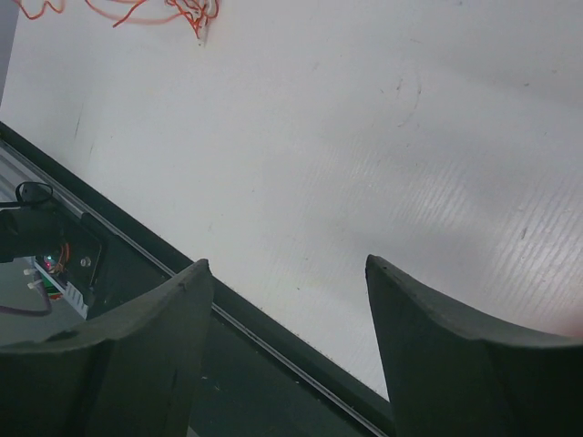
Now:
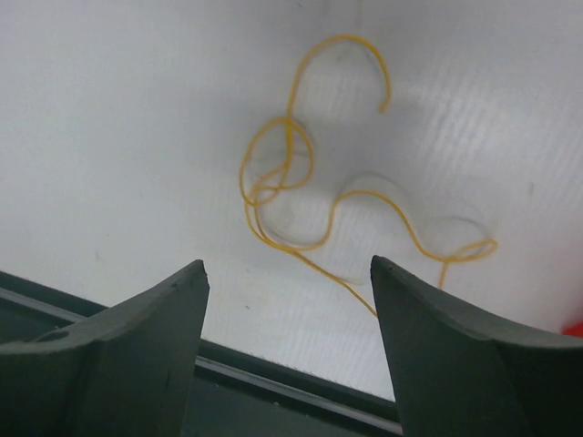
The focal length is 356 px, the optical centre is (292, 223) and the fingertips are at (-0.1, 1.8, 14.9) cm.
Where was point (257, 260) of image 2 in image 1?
[315, 253]
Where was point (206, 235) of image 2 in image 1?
[285, 228]
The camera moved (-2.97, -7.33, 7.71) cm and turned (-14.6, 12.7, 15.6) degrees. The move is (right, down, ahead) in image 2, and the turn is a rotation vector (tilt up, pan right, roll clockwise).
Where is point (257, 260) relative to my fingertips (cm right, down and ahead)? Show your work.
Match in image 1: (315, 253)
Lens distortion: small
Corrected for the turn = (315, 253) rotated by (14.6, -12.7, -15.6) degrees = (231, 166)
Parallax in y = 166 - 260 = -94 px
Pixels from centre = 166 - 223 = -57 px
Depth = (focal length * move down - pixels from centre * move ahead) / parallax = (356 * (-7.33) - (-57) * 7.71) / (-94) = (-2609.48 - (-439.47)) / (-94) = -2170.01 / (-94) = 23.1 cm
Right of the camera = (x - centre x) * depth / focal length = (257 - 292) * 23.1 / 356 = -2.3 cm
Down from the camera = (y - centre y) * depth / focal length = (260 - 223) * 23.1 / 356 = 2.4 cm
From the fingertips = (right, down, depth) - fingertips = (-2.3, 2.4, 23.1) - (-0.1, 1.8, 14.9) = (-2.2, 0.6, 8.2) cm
If I closed now, would that point be between the fingertips? no
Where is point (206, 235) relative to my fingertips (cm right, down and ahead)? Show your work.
Match in image 1: (285, 228)
Lens distortion: small
Corrected for the turn = (285, 228) rotated by (14.6, -12.7, -15.6) degrees = (192, 148)
Parallax in y = 148 - 235 = -87 px
Pixels from centre = 148 - 223 = -75 px
Depth = (focal length * move down - pixels from centre * move ahead) / parallax = (356 * (-7.33) - (-75) * 7.71) / (-87) = (-2609.48 - (-578.25)) / (-87) = -2031.23 / (-87) = 23.3 cm
Right of the camera = (x - centre x) * depth / focal length = (206 - 292) * 23.3 / 356 = -5.6 cm
Down from the camera = (y - centre y) * depth / focal length = (235 - 223) * 23.3 / 356 = 0.8 cm
From the fingertips = (right, down, depth) - fingertips = (-5.6, 0.8, 23.3) - (-0.1, 1.8, 14.9) = (-5.5, -1.0, 8.4) cm
If I closed now, would that point be between the fingertips? no
